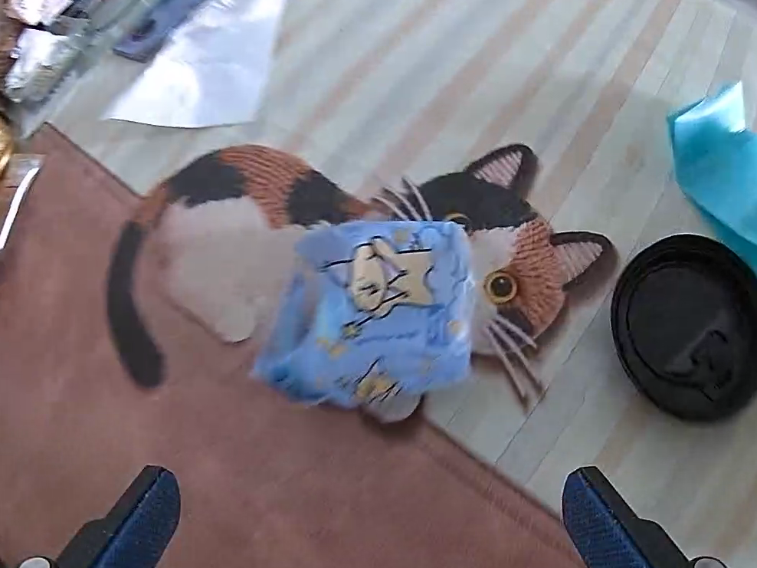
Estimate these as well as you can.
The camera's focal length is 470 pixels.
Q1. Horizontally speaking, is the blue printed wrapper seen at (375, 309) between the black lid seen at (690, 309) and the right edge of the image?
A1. no

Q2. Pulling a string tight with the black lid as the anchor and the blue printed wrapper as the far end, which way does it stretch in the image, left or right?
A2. left

